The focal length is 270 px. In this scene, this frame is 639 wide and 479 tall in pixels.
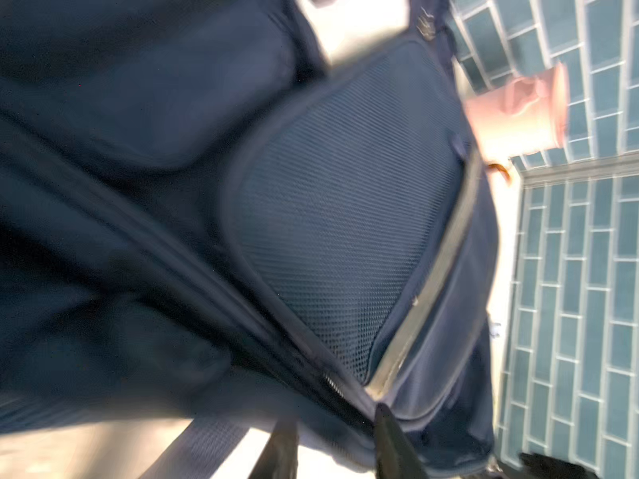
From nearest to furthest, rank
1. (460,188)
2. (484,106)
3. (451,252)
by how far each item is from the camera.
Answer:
(451,252) < (460,188) < (484,106)

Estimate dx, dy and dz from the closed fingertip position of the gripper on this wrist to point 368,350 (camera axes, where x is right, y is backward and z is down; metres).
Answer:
(0.018, -0.030, -0.010)

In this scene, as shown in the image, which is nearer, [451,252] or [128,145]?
[128,145]

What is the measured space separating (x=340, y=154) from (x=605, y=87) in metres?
0.598

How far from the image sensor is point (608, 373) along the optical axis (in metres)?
0.527

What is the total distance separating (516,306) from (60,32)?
88.0cm

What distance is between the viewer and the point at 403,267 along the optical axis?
0.139 metres

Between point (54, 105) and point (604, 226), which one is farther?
point (604, 226)

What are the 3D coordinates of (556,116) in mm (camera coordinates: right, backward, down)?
(299, -333, -144)

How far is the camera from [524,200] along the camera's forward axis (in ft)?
2.413

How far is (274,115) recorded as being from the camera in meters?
0.105

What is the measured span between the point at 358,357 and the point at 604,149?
805 mm

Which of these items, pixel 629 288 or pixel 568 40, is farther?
pixel 629 288

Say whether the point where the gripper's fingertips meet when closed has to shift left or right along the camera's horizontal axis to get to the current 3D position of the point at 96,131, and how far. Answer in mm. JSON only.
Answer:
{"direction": "left", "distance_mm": 68}

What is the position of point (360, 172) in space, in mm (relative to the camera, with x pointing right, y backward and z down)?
(20, -133, -30)

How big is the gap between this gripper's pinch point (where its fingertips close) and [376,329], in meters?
0.043

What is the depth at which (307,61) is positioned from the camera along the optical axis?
0.127 metres

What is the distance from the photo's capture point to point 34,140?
0.073 metres

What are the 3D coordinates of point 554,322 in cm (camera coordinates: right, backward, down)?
(58.1, -61.8, 19.1)

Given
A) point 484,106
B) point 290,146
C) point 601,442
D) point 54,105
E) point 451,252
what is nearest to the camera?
point 54,105

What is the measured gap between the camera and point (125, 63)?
0.087 metres

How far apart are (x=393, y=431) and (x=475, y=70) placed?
56.0 centimetres

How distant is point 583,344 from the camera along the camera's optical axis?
56.8 centimetres

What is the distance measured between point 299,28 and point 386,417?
14.7 centimetres

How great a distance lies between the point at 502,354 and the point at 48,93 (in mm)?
879

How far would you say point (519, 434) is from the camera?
60.1 centimetres

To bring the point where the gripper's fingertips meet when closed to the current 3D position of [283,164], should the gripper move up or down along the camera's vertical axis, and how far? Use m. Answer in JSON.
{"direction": "up", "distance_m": 0.084}
